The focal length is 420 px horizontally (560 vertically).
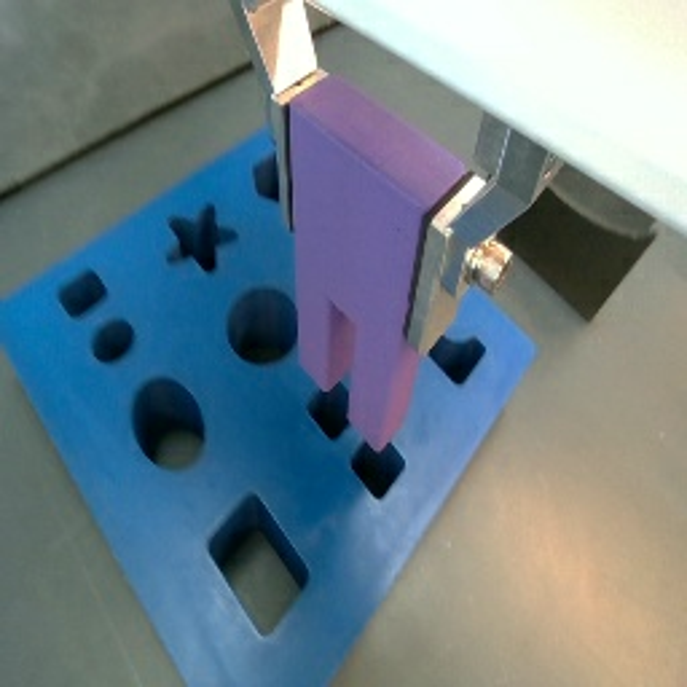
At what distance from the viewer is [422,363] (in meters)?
0.243

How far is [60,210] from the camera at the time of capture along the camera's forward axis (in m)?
0.328

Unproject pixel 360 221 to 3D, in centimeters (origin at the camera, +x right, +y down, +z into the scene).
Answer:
(0.8, -2.9, 12.9)

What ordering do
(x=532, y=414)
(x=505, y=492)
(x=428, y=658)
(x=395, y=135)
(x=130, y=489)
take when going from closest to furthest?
(x=395, y=135) → (x=130, y=489) → (x=428, y=658) → (x=505, y=492) → (x=532, y=414)

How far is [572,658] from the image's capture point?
0.231 m

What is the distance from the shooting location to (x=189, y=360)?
0.228 meters

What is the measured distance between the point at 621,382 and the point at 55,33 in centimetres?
48.5

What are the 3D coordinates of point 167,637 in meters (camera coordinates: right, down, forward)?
(-0.070, 0.091, 0.173)

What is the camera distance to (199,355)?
230 millimetres

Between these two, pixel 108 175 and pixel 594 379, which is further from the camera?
pixel 108 175

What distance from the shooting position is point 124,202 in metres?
0.339

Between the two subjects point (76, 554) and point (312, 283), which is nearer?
point (312, 283)

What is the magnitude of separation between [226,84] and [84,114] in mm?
133

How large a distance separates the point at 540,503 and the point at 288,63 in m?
0.245

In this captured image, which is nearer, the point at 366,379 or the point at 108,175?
the point at 366,379

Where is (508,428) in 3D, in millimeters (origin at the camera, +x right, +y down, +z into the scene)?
(119, 42, 288)

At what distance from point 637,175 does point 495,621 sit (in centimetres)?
22.2

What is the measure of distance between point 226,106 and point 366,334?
32.5cm

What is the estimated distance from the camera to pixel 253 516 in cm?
22.6

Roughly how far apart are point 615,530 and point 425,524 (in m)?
0.149

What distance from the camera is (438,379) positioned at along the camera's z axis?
24.0 centimetres

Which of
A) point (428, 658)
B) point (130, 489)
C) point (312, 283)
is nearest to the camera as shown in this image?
point (312, 283)

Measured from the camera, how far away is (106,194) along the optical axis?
0.340m
